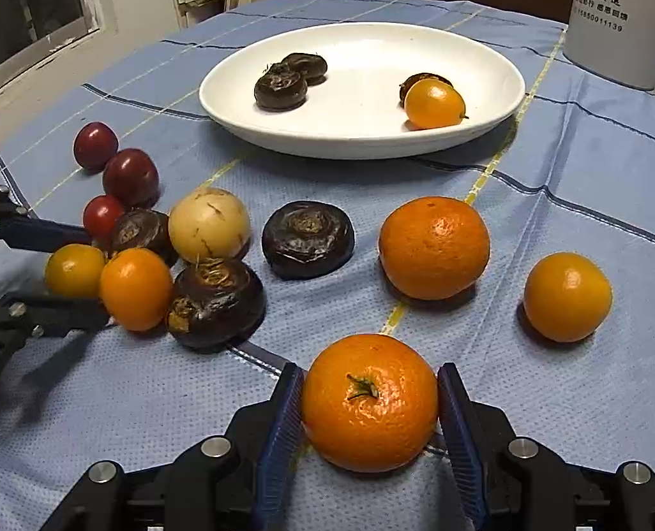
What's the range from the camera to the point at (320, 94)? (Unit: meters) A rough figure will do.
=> The camera is 0.31 meters from the point at (320, 94).
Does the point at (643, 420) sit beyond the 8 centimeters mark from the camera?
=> yes
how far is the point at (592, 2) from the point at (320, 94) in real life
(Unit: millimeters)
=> It comes to 362 millimeters.
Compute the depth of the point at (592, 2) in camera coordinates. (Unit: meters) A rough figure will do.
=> Looks like 0.31 meters.
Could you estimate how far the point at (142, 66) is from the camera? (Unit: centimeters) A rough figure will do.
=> Estimated at 48 centimeters.
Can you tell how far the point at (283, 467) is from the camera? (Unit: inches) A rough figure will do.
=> About 3 inches.
